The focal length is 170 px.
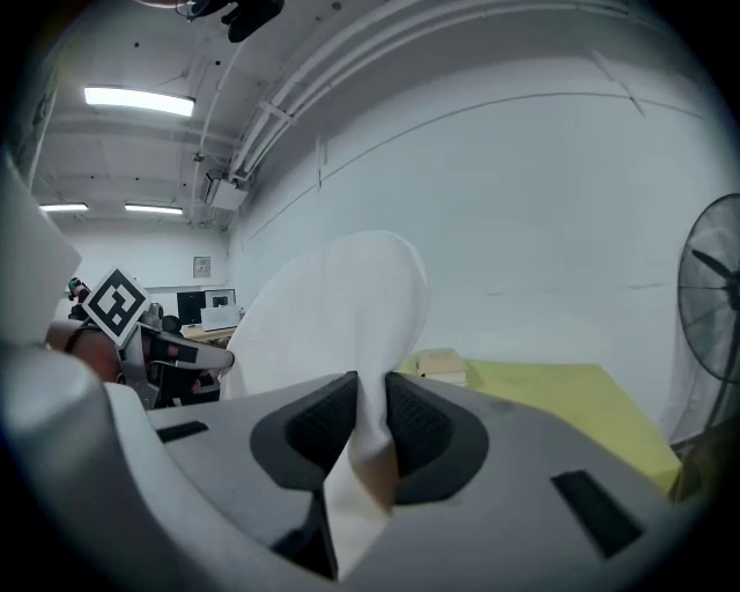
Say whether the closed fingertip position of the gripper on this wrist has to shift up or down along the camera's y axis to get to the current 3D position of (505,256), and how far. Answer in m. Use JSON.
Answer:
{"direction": "up", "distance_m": 0.219}

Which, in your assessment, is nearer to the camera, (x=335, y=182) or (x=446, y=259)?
(x=446, y=259)

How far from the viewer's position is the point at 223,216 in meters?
3.820

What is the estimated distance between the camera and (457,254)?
861 mm

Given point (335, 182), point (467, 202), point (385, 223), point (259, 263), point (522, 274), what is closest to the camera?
point (522, 274)

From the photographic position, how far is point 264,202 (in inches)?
97.46

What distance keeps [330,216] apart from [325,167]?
58.1 centimetres

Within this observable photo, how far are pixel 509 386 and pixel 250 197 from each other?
4653 millimetres

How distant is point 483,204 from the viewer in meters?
0.756

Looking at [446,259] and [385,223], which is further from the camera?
[385,223]

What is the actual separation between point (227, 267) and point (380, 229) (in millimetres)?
5607

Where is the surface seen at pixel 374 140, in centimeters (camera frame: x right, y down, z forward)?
(2.0, -119.5, 114.0)

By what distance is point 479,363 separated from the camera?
2.397ft

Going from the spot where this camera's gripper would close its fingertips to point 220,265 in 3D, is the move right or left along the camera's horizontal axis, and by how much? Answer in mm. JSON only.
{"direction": "left", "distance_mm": 4605}

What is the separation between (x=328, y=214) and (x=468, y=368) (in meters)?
1.533

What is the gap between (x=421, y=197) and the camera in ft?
3.146

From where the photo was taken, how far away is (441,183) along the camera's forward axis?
2.884 feet

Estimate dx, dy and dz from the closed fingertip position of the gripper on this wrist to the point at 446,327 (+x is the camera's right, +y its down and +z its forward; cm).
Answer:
(42.2, 15.3, 80.0)

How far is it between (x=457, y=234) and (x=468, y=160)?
17.53 inches

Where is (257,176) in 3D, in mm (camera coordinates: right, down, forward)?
(-2353, -2352, 2839)

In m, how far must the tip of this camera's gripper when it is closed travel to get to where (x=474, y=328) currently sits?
0.904

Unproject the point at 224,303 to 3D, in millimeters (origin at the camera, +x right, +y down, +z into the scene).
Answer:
(-2182, 196, 2149)

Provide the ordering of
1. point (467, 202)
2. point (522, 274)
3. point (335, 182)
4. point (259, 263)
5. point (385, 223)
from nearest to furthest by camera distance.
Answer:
point (522, 274) → point (467, 202) → point (385, 223) → point (335, 182) → point (259, 263)

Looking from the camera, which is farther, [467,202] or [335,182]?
[335,182]

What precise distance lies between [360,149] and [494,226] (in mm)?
1215

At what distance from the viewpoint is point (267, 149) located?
1596mm

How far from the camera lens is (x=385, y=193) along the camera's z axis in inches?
43.58
